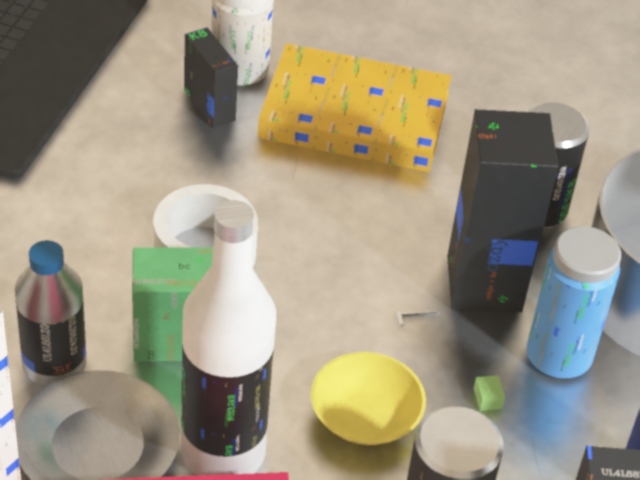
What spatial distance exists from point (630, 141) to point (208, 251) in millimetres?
545

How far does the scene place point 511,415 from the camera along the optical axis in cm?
149.5

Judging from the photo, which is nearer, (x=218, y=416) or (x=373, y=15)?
(x=218, y=416)

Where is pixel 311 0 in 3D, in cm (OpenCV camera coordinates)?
(-1.0, -28.3, 190.1)

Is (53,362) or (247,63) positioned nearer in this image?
(53,362)

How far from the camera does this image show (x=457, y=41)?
186.8 cm

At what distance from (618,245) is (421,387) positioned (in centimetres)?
22.0

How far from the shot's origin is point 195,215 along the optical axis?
1.619 meters

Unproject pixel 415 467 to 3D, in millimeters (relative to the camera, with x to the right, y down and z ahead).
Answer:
(80, 190, 1342)

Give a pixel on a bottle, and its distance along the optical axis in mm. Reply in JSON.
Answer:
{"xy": [50, 315], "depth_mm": 1409}

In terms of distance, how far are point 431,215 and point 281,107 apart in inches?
7.99

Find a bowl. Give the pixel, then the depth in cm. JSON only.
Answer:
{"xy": [368, 398], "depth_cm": 149.2}

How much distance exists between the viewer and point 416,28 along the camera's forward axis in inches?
73.97

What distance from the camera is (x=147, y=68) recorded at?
1.796 metres

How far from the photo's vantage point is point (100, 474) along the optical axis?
141.2 centimetres

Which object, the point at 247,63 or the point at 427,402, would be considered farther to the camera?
the point at 247,63

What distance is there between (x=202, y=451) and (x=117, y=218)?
33.3 cm

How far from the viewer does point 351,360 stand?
1.497 m

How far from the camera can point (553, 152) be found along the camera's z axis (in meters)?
1.451
